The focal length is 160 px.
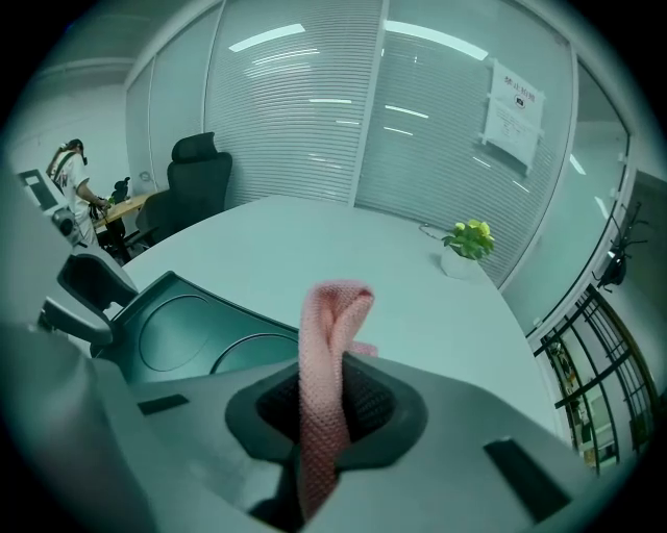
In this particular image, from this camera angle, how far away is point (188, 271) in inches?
9.71

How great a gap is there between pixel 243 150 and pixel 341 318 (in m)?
1.098

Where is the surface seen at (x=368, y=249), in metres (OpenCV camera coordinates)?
(0.091, -0.058, 0.400)

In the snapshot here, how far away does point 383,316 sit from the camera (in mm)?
230

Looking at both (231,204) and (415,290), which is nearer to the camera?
(415,290)

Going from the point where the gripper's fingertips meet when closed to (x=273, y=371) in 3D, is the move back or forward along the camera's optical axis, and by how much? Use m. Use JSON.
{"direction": "back", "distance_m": 0.035}

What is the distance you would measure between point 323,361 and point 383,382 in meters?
0.031

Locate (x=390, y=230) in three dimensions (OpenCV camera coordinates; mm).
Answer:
(206, -149, 540)

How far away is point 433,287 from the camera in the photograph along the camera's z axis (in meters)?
0.307

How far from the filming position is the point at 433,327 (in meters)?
0.222

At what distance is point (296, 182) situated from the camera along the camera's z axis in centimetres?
76.9

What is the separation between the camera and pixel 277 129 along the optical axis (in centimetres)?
61.8

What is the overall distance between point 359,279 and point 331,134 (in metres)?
0.720

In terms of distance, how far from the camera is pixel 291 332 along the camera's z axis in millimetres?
120

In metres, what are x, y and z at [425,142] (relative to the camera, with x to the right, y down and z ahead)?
(0.401, -0.565, 0.509)

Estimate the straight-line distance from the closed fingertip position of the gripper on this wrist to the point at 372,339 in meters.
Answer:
0.115

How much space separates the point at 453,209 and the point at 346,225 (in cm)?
57.4

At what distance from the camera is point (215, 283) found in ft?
0.759

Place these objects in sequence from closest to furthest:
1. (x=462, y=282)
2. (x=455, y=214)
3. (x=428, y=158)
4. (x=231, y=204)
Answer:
(x=462, y=282) < (x=428, y=158) < (x=455, y=214) < (x=231, y=204)

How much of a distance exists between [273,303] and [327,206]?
23.31 inches

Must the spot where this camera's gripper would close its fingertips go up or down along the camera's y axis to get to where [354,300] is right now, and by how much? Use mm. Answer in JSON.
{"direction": "up", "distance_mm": 35}

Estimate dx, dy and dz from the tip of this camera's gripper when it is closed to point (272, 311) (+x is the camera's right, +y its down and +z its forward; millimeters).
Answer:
(-79, 3, 104)

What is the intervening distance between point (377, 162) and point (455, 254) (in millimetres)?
558

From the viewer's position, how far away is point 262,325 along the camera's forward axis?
0.400ft

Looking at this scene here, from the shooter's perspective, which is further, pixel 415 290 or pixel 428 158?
pixel 428 158

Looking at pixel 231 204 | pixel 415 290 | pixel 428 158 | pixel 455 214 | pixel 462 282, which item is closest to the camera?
pixel 415 290
